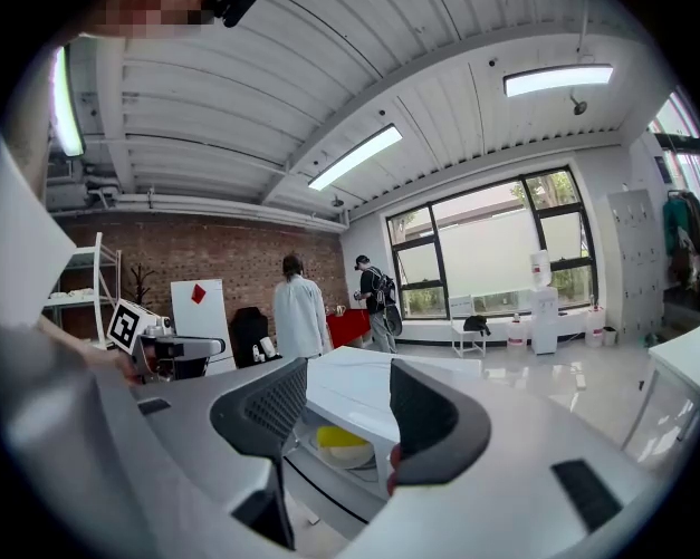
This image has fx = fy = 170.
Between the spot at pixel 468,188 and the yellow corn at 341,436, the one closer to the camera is the yellow corn at 341,436.
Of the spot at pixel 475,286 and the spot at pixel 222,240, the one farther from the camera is the spot at pixel 475,286.
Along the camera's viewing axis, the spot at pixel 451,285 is 9 ft out.
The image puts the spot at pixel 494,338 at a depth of 6 ft.
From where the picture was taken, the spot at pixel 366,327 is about 10 ft away.
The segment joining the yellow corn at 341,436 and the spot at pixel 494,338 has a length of 9 ft.
